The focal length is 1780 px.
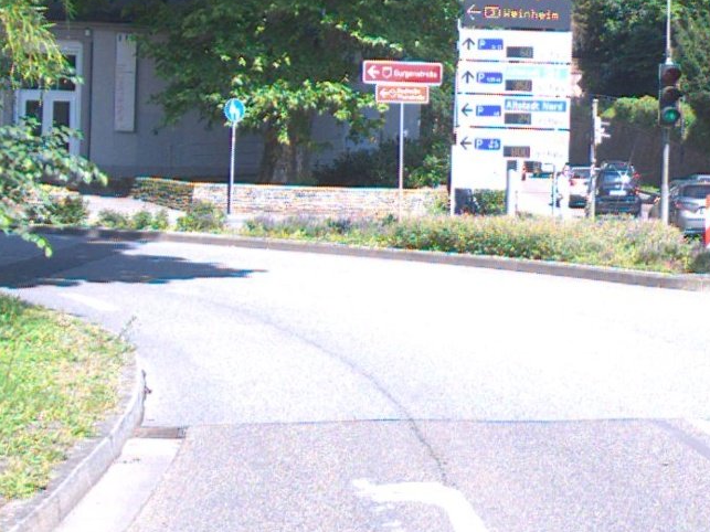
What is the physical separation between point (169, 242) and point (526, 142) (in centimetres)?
780

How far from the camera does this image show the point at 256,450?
1001 cm

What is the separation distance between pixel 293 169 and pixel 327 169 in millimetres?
1781

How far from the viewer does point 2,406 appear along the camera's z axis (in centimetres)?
1003

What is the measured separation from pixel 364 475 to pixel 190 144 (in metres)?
51.7

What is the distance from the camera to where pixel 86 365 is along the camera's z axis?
42.4 feet

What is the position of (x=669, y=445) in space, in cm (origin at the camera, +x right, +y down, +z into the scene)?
(178, 97, 1003)

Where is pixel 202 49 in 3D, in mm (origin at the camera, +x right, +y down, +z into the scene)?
(-4652, -6389, 55465)

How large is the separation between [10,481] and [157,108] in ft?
173

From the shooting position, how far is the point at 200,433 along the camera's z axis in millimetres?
10792

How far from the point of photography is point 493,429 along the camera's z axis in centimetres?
1068

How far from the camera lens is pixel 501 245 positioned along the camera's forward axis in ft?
101

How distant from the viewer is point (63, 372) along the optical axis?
40.1 feet

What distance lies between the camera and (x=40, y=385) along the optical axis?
36.5ft

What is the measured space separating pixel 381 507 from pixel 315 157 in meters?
52.6

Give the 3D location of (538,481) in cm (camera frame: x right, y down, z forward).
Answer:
(92, 103, 899)

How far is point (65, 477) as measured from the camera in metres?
8.44

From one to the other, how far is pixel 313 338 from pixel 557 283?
30.1 ft
